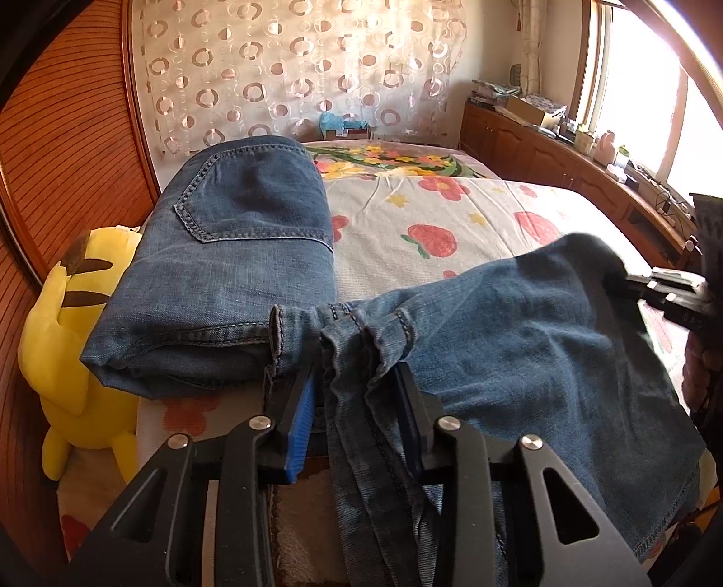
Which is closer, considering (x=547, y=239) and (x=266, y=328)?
(x=266, y=328)

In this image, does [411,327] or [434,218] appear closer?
[411,327]

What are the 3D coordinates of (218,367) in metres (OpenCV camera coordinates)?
(-0.065, 0.029, 0.119)

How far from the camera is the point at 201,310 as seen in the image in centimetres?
11.4

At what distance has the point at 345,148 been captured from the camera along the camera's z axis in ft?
3.629

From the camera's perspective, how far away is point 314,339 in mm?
113

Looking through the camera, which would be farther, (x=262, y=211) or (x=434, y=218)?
(x=434, y=218)

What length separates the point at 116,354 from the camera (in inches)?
3.64

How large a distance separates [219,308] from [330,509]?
4.01 inches

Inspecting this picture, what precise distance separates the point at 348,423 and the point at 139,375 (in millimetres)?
111

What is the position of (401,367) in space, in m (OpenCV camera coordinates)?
(0.018, 0.024, 0.106)

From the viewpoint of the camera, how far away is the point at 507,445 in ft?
0.224

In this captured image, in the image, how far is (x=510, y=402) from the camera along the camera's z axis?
0.382 ft

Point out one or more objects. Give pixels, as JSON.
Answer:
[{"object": "yellow plush toy", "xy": [68, 352]}]

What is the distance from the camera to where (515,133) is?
1267mm

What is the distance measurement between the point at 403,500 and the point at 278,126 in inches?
75.72

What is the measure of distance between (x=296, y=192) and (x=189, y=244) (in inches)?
3.86

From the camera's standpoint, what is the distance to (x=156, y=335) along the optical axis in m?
0.105
